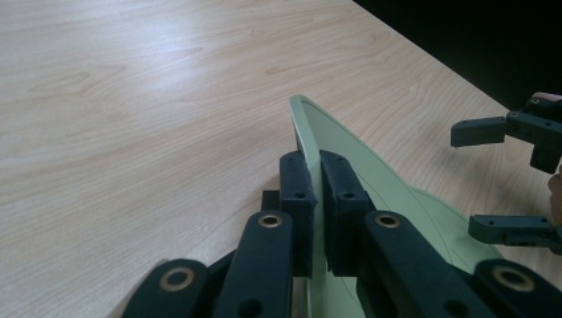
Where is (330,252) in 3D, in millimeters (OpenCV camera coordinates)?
(14, 26, 81)

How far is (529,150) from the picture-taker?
0.33m

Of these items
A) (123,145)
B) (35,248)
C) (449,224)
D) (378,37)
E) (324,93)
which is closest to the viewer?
(35,248)

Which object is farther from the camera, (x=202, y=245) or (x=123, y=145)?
(x=123, y=145)

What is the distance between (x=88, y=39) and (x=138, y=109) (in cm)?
8.6

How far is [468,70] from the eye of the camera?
52.7 centimetres

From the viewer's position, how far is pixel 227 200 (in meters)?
0.18

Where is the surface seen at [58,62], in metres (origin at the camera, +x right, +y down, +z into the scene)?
(-0.159, -0.069, 0.204)

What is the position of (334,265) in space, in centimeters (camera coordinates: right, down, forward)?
(1.5, 3.0, 8.1)

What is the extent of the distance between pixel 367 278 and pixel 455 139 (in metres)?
0.23

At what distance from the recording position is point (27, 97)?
0.18m

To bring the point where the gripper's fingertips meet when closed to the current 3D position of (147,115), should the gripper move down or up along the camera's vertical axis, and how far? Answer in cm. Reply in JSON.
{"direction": "up", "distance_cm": 3.8}

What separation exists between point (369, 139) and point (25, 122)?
24.6 cm

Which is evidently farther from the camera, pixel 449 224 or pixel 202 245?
pixel 449 224

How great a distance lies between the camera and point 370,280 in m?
0.07

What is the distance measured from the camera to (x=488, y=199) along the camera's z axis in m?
0.26

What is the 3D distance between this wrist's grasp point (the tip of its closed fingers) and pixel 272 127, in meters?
0.12

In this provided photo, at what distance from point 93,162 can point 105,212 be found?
0.113 feet

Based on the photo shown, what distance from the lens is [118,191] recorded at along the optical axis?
161mm

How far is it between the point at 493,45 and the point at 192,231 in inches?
22.83

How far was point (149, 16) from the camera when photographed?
270 mm

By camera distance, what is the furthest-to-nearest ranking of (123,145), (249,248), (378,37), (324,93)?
(378,37) → (324,93) → (123,145) → (249,248)

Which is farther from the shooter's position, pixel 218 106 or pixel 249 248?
pixel 218 106

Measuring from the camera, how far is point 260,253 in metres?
0.06

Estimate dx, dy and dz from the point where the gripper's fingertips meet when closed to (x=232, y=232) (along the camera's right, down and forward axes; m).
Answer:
(-0.038, 0.035, 0.054)

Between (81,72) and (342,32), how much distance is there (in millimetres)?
300

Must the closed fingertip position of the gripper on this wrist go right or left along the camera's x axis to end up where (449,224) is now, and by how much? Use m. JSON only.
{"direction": "right", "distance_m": 0.115}
